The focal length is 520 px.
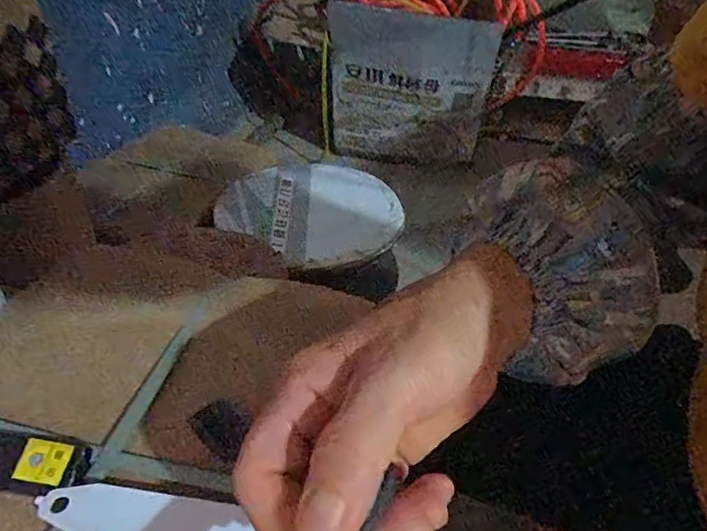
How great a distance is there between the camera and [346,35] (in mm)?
1107

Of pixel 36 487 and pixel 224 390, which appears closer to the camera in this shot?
pixel 36 487

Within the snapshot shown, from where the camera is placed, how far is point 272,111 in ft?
4.176

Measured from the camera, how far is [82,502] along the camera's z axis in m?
0.220

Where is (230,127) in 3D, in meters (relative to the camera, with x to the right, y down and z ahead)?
(-0.301, -0.339, 1.279)

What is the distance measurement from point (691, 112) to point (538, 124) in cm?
114.0

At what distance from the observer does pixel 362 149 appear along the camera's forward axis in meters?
1.263

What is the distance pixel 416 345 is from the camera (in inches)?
7.02

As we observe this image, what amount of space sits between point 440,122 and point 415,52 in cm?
16.5

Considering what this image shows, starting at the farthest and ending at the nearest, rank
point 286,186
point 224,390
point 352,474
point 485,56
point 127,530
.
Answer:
1. point 485,56
2. point 286,186
3. point 224,390
4. point 127,530
5. point 352,474

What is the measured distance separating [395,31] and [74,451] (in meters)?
1.044

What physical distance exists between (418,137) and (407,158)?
0.193ft

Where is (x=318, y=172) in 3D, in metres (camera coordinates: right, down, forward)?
(-0.057, -0.151, 0.851)

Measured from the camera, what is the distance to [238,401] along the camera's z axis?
0.272 m

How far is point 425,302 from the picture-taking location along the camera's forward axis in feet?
0.643

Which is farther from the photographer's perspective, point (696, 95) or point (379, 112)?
point (379, 112)

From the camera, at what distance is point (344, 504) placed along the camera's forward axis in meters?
0.154

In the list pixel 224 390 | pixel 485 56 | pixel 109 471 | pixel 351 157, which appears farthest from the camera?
pixel 351 157

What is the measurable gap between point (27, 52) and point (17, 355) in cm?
33.5

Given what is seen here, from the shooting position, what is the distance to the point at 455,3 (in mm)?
1145

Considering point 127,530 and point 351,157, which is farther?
point 351,157

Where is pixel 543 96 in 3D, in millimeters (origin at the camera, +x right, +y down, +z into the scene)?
(484, -430, 1324)

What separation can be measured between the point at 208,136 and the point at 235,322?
3.318 ft
